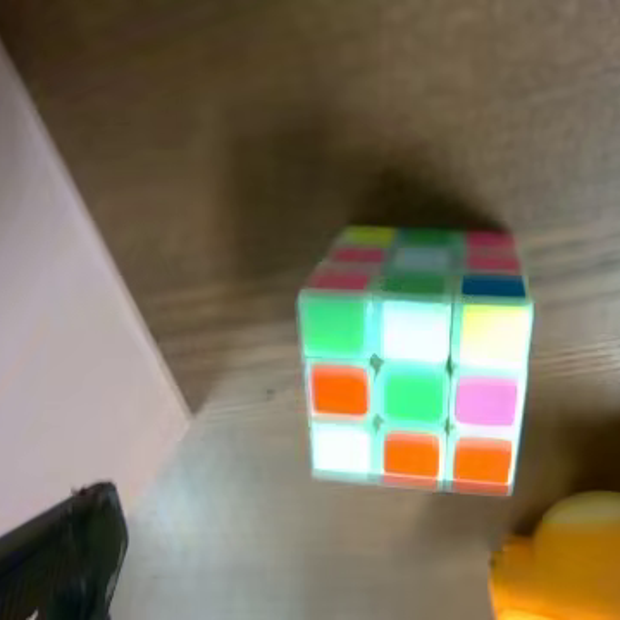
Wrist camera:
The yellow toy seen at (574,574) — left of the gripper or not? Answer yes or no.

No.

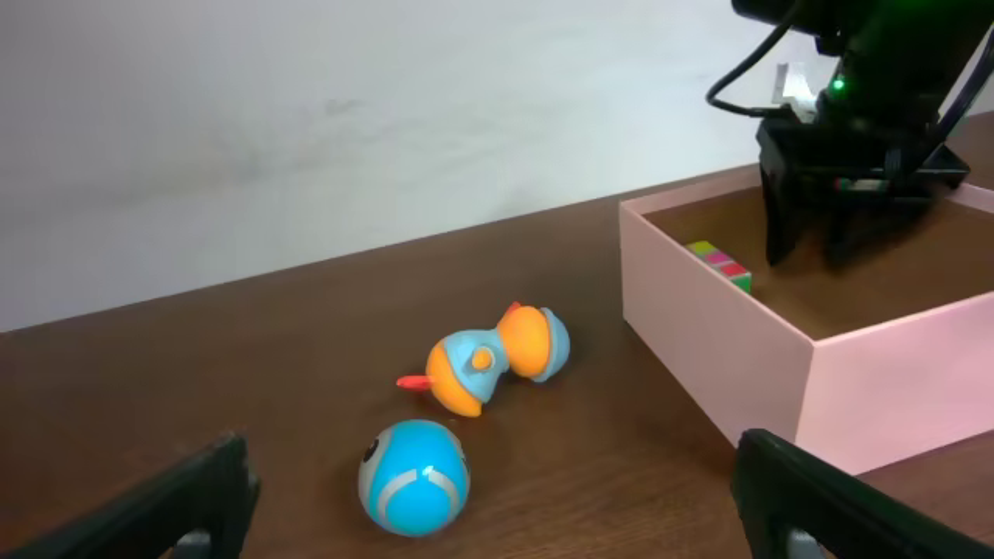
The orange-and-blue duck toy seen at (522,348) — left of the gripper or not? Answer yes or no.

No.

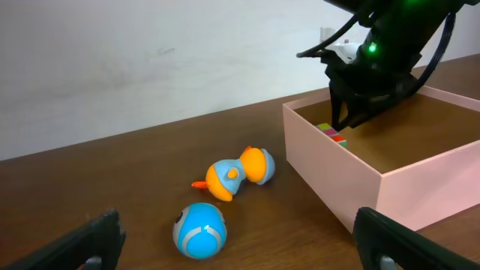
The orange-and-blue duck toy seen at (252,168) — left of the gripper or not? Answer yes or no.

No.

